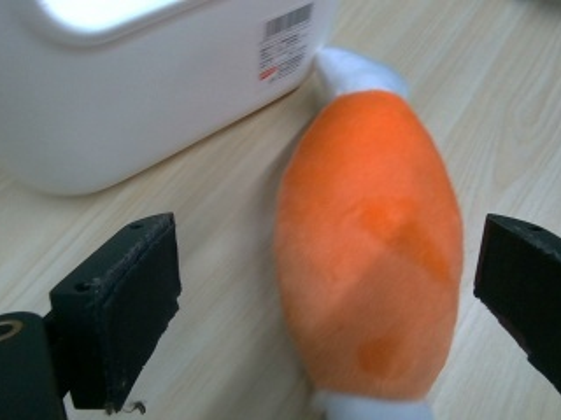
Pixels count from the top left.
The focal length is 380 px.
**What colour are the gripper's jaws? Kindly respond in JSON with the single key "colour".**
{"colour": "black"}

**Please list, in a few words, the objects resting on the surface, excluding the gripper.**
White plastic bin, orange plush object

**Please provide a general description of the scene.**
A soft, rounded orange object with whitish ends lies on a light wood-grain surface, between the two dark jaws of a gripper. A white plastic container with a printed barcode label stands at the upper left.

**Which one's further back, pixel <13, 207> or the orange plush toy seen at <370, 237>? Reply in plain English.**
Looking at pixel <13, 207> and the orange plush toy seen at <370, 237>, the one further back is pixel <13, 207>.

